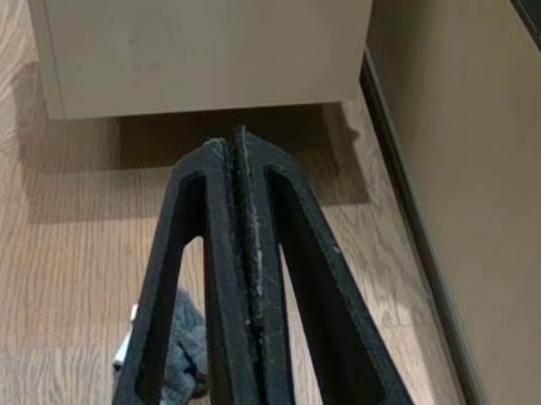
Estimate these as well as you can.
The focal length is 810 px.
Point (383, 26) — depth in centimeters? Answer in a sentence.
Relative to the camera, point (383, 26) sits at a depth of 105.5 cm.
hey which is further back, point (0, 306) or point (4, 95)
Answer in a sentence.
Seen from the camera, of point (0, 306) and point (4, 95) the further one is point (4, 95).
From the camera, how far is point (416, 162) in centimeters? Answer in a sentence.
The z-distance from the camera to point (416, 162) is 97.3 cm.
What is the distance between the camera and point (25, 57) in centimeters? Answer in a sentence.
The camera is separated from point (25, 57) by 121.7 cm.
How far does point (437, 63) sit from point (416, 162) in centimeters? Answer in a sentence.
The segment joining point (416, 162) and point (437, 63) has a length of 13.7 cm.
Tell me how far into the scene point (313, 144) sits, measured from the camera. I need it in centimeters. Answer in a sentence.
Point (313, 144) lies at roughly 111.7 cm from the camera.
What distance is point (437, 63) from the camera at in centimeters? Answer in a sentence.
Point (437, 63) sits 88.0 cm from the camera.
